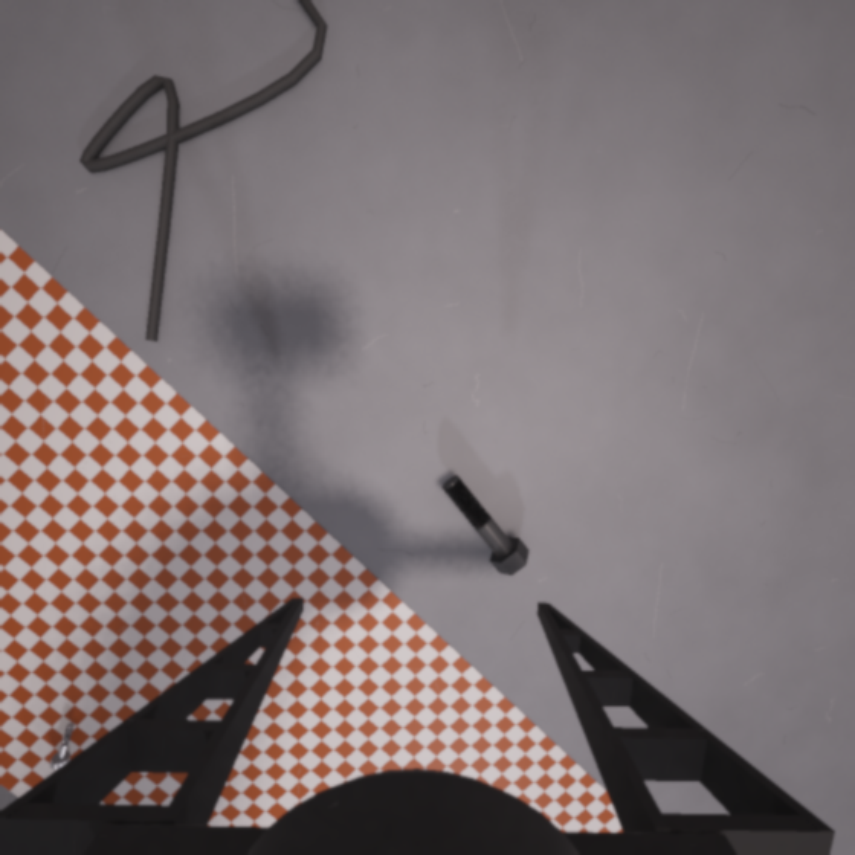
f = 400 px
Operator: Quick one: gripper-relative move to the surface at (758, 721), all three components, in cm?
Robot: Right 18.3 cm / down 10.3 cm / forward 5.1 cm
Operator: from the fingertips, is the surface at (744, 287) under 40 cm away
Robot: Yep
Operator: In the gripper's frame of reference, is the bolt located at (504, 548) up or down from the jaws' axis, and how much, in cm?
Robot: Up 0.7 cm
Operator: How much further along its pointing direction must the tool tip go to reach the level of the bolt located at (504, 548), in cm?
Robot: Around 3.3 cm
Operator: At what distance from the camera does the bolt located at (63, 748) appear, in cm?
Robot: Around 19.3 cm
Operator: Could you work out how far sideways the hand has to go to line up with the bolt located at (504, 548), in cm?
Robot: Right 3.8 cm
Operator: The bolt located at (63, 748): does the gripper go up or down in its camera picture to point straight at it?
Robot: Down
